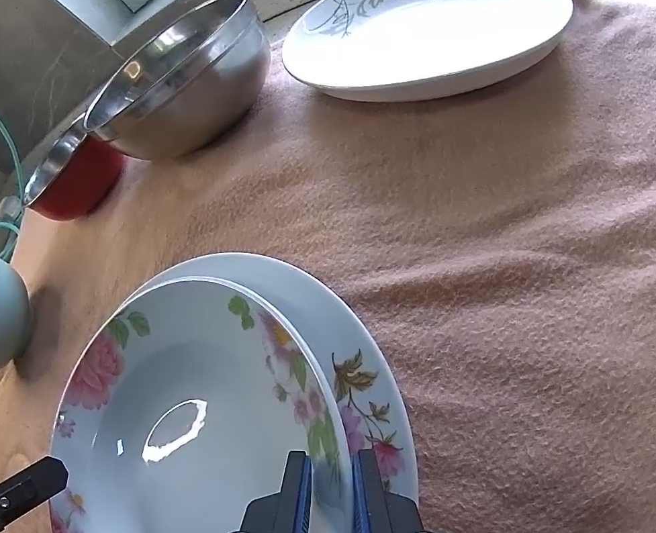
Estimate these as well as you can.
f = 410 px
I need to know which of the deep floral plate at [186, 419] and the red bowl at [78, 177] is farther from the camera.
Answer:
the red bowl
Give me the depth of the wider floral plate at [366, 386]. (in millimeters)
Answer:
around 129 millimeters
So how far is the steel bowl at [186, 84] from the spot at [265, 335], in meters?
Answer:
around 0.156 meters
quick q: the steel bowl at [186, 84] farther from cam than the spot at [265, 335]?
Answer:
yes
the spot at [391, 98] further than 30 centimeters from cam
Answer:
no
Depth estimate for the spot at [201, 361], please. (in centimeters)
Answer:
around 17.0 centimeters
